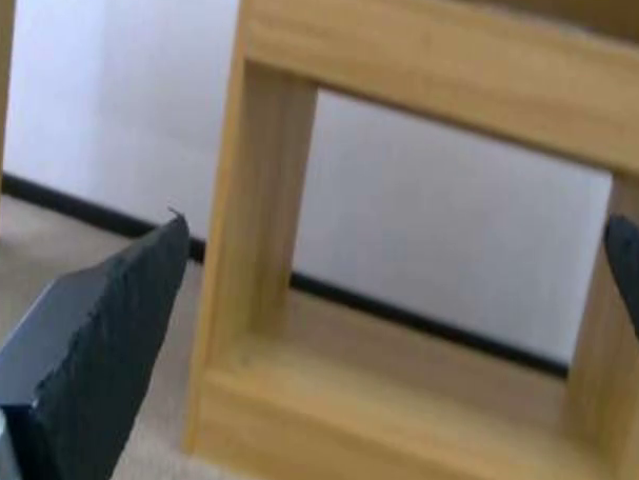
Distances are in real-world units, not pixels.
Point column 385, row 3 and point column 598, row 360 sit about 55 cm from each other.
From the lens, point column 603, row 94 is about 52 cm away.
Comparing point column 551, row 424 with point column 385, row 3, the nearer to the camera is point column 385, row 3.
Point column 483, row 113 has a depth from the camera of 55 cm.
